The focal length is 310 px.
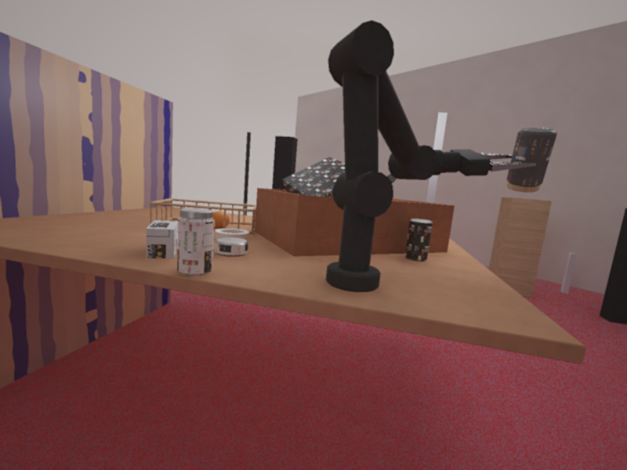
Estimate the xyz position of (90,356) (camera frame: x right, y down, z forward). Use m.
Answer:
(-0.946, 0.517, 1.331)

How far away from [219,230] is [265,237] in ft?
0.510

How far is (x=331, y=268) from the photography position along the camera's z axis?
2.101ft

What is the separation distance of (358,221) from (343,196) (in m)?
0.058

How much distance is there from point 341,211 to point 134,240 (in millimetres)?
598

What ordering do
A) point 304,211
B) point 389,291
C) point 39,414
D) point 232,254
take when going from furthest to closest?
point 39,414, point 304,211, point 232,254, point 389,291

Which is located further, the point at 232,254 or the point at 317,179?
the point at 317,179

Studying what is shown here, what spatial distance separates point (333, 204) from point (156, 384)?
97.6cm

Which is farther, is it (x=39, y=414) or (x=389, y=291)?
(x=39, y=414)

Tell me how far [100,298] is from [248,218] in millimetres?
778

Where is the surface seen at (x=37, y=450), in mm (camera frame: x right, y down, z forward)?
(-776, 604, 881)

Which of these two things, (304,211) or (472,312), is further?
(304,211)

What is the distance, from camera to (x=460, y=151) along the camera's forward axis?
836 millimetres

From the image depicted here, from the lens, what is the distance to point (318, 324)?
1825 millimetres

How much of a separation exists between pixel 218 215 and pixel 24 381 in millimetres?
928

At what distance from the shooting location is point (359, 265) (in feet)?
2.052

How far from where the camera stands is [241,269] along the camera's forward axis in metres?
0.696

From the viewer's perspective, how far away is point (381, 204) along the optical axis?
1.977 feet

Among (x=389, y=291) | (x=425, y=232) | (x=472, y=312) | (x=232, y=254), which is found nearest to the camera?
(x=472, y=312)

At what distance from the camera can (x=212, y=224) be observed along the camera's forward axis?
0.634m

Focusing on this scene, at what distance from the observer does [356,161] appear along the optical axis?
1.943ft

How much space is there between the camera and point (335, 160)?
1151 millimetres

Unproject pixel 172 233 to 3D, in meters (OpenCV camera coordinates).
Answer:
(-0.326, -0.005, 0.728)
